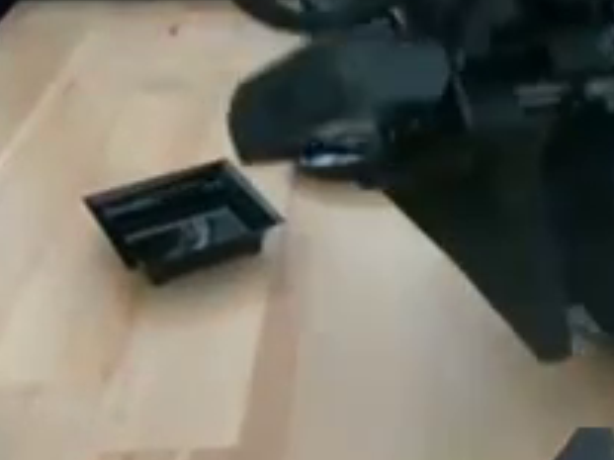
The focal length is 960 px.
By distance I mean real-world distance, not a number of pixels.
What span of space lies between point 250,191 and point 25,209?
102mm

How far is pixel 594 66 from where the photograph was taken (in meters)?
0.282

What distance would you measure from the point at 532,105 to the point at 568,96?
2.4 centimetres

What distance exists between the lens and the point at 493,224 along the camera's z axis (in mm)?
276

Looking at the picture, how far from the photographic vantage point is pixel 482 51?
266mm

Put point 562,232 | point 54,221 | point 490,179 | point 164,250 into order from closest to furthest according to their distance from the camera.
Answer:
1. point 490,179
2. point 562,232
3. point 164,250
4. point 54,221

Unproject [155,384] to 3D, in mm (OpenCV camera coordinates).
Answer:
(-49, 52, 340)

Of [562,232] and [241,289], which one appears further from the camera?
[241,289]

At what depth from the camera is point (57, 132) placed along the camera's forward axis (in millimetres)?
510

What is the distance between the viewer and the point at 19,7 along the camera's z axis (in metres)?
0.667

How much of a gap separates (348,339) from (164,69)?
266 millimetres

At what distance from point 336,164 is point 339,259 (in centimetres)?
6.6

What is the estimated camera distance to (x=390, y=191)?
29.2 centimetres

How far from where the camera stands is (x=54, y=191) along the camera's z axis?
0.461m

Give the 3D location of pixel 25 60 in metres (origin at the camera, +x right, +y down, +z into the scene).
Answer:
(-0.150, -0.092, 0.590)

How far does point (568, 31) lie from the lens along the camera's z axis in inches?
10.93

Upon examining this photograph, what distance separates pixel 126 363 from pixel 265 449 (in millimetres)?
69

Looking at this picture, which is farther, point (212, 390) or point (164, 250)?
point (164, 250)

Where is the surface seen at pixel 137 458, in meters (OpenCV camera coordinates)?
(-0.050, 0.071, 0.312)

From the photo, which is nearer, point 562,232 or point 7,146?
point 562,232

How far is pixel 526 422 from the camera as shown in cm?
30.3

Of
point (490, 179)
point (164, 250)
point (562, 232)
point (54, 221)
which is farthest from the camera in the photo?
point (54, 221)

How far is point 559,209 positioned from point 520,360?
5.6 cm
